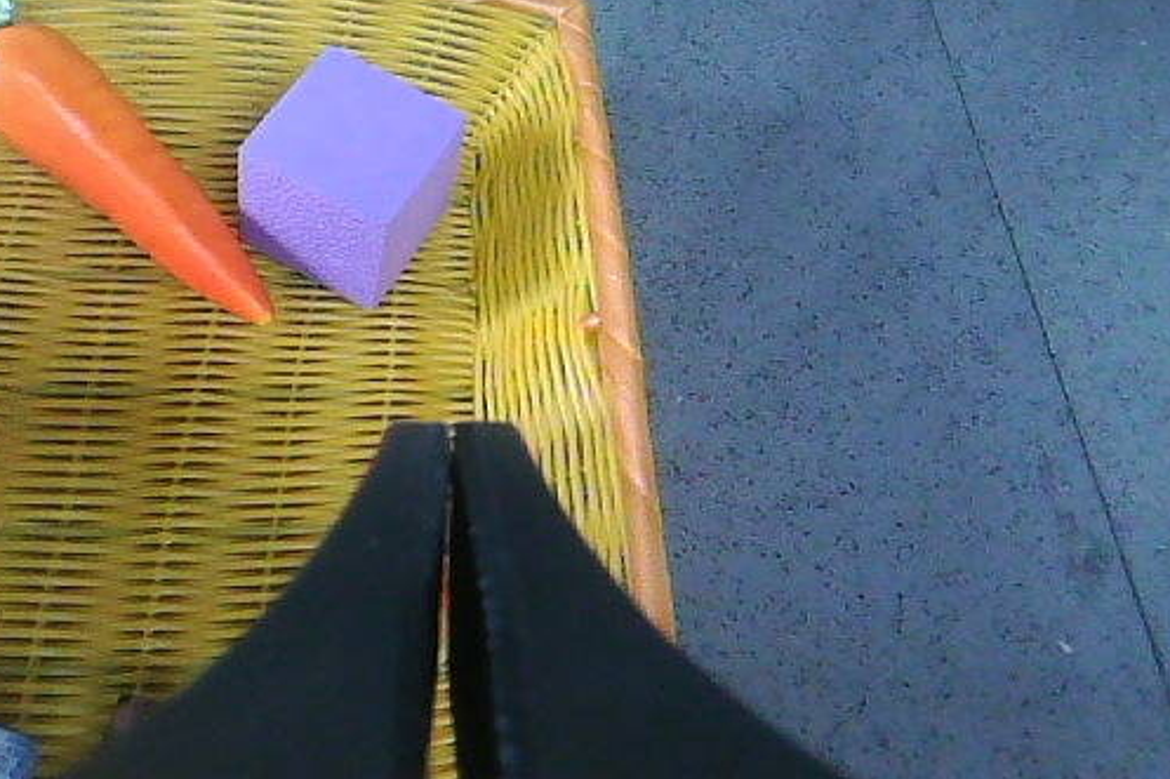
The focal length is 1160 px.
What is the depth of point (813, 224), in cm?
50.9
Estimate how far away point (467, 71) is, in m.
0.477
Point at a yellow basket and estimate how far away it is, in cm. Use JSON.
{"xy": [15, 481], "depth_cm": 37.7}
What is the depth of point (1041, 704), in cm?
40.7
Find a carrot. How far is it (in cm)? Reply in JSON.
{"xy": [45, 97], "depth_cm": 40.2}
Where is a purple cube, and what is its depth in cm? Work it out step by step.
Position in the image: (349, 168)
Opposite edges: (295, 266), (398, 79)
Span in the image = sqrt((398 - 295)^2 + (266 - 79)^2) = 213 px
Real span ≈ 7.9 cm
Depth = focal length * real span / span in the image = 1160 * 7.9 / 213 = 43.0 cm
